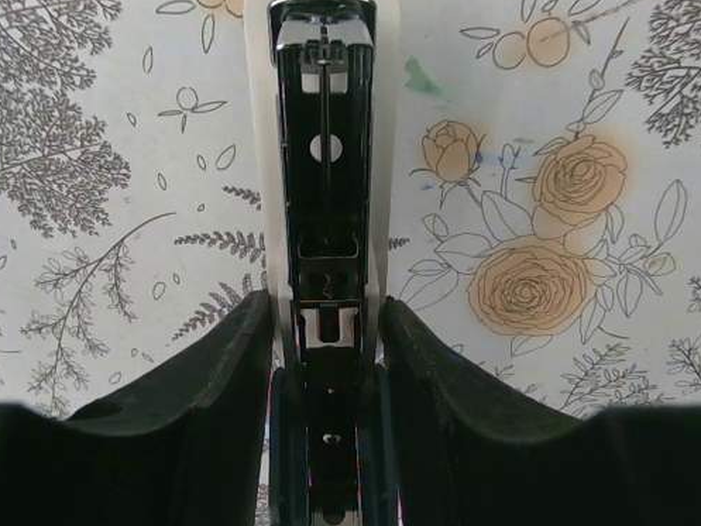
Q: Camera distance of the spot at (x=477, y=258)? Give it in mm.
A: Estimated at 182 millimeters.
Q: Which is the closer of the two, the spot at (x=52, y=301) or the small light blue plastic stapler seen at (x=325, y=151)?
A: The small light blue plastic stapler seen at (x=325, y=151) is closer.
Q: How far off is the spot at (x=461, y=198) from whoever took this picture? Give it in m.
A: Roughly 0.171 meters.
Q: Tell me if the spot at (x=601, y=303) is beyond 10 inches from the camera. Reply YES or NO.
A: NO
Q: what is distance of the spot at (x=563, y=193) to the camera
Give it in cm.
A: The depth is 16.8 centimeters.
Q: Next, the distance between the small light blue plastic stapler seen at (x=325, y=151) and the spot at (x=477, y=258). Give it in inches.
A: I'd say 3.7 inches.
